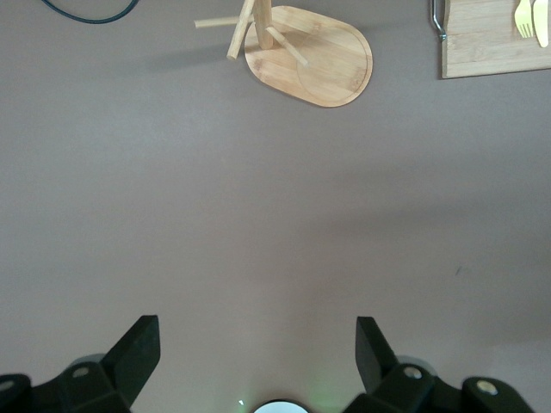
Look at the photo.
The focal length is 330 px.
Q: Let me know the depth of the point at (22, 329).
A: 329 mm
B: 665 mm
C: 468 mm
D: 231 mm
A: B
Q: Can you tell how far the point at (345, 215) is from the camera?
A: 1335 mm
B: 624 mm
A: B
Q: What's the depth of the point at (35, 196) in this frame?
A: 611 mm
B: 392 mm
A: A
